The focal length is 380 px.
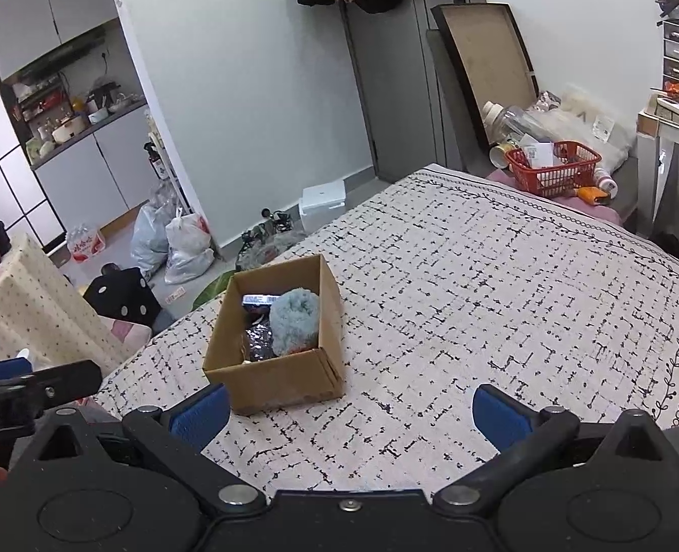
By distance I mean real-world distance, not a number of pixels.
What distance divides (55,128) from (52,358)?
7.162 feet

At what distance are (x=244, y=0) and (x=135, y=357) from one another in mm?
1414

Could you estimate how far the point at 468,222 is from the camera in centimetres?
67.8

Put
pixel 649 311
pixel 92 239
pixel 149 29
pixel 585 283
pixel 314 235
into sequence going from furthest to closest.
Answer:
1. pixel 92 239
2. pixel 149 29
3. pixel 314 235
4. pixel 585 283
5. pixel 649 311

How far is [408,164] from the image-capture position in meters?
1.76

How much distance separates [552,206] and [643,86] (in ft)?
1.87

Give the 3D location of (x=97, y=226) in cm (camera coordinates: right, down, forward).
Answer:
(-169.1, -36.6, 224.5)

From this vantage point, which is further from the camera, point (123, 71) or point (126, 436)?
point (123, 71)

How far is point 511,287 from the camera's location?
1.739ft

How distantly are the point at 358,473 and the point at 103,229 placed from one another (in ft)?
8.55

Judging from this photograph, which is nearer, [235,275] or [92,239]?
[235,275]

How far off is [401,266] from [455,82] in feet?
1.85

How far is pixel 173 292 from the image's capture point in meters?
1.57

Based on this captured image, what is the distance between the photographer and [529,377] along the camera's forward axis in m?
0.40

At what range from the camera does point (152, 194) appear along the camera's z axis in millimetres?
1640

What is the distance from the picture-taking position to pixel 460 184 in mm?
787

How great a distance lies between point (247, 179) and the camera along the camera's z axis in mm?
1597

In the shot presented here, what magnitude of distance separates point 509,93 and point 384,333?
0.86 meters

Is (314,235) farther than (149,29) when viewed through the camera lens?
No

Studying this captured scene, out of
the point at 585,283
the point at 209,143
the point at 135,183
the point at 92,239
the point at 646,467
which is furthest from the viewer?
the point at 135,183

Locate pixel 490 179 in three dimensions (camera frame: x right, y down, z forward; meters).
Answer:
(0.362, -0.238, 0.843)

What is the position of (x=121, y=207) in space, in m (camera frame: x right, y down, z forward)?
(-1.533, -0.499, 2.319)

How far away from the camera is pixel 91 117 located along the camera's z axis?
1980mm
